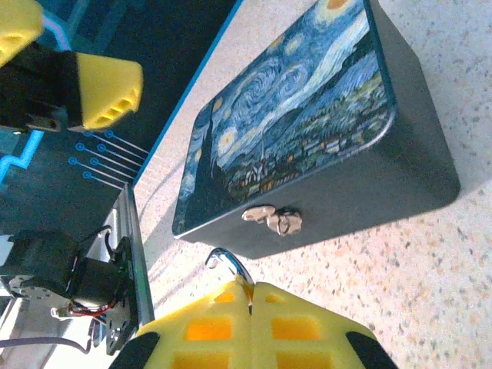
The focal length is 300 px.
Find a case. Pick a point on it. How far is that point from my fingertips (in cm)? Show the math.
Where the fingertips would meet: at (251, 299), depth ≈ 9.3 cm
Case: at (324, 134), depth ≈ 13.8 cm
Ahead = object depth - fingertip depth = 13.8 - 9.3 = 4.5 cm
Right of the fingertips ≈ 3.4 cm
Down from the fingertips ≈ -5.9 cm
Total distance = √(ahead² + right² + down²) = √(4.5² + 3.4² + (-5.9)²) = 8.2 cm
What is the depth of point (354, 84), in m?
0.134
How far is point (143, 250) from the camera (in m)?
0.463
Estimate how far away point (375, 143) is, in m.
0.115
